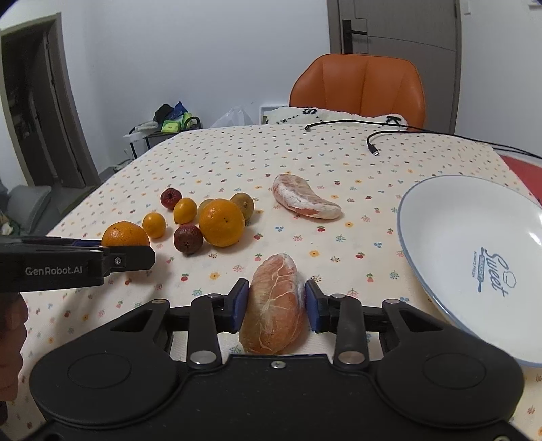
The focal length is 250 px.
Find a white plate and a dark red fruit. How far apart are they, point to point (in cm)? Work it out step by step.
White plate: pixel (471, 234), depth: about 18.6 cm
Dark red fruit: pixel (170, 196), depth: about 26.3 cm
Offset across the image: about 30.3 cm
Depth offset = 26.3 - 18.6 = 7.7 cm
Total distance = sqrt(offset across the image^2 + depth offset^2) = sqrt(30.3^2 + 7.7^2) = 31.3 cm
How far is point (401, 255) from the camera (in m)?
0.189
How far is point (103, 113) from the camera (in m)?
1.898
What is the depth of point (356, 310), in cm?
8.3
